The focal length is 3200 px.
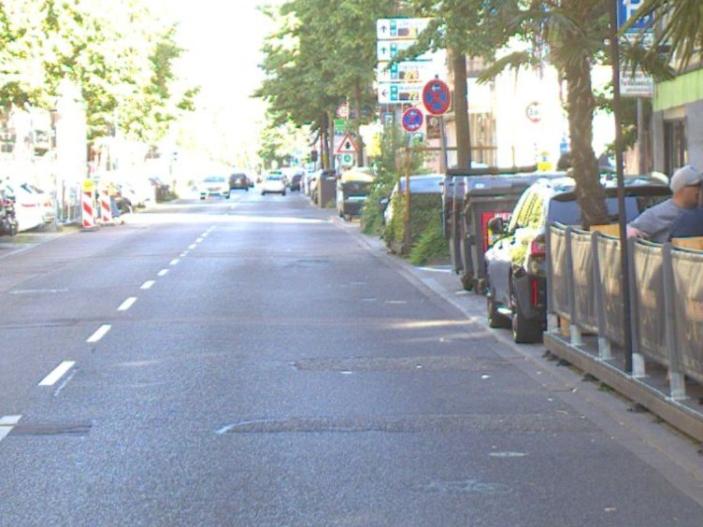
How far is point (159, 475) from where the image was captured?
15.8m

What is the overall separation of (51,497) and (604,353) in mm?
9552

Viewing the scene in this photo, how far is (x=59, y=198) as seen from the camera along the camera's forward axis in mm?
78779

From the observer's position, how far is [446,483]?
612 inches

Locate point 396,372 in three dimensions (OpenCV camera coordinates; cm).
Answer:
(33, 80, 2374)

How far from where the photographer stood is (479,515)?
1409cm

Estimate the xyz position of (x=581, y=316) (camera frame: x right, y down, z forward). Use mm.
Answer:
(1893, 430, 26331)

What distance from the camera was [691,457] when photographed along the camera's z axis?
55.0ft

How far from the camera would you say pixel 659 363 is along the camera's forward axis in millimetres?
20324

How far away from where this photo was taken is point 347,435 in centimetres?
1817

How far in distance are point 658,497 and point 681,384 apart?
468 cm

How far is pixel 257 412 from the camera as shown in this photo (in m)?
19.6

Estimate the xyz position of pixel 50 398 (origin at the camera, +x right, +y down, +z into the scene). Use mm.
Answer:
(-1992, 887, 21206)

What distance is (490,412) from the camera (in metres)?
19.5
